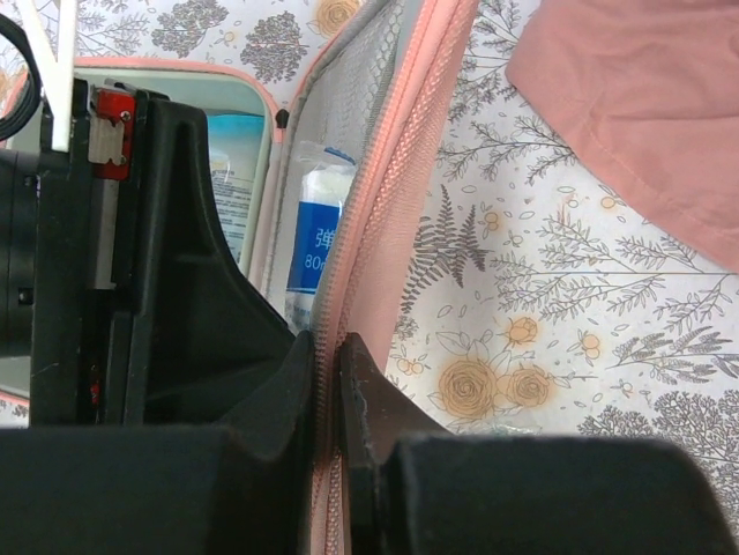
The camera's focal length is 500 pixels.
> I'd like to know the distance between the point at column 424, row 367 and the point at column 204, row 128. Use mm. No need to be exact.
In the real scene, the point at column 424, row 367 and the point at column 204, row 128 are separated by 283 millimeters, point to point.
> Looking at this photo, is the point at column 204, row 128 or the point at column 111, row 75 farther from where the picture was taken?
Depth comparison of the point at column 204, row 128 and the point at column 111, row 75: the farther is the point at column 111, row 75.
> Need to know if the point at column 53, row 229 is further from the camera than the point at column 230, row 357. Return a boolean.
false
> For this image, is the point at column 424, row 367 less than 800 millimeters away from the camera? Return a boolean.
true
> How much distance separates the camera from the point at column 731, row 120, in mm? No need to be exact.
The distance from the camera to the point at column 731, row 120 is 339 millimeters.
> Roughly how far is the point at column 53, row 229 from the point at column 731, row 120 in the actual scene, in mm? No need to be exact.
Measured in 3D, the distance from the point at column 53, row 229 to the point at column 731, row 120 is 394 millimeters.
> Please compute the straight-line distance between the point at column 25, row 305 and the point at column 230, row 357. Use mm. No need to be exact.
Measured point to point, the point at column 25, row 305 and the point at column 230, row 357 are 61 millimeters apart.
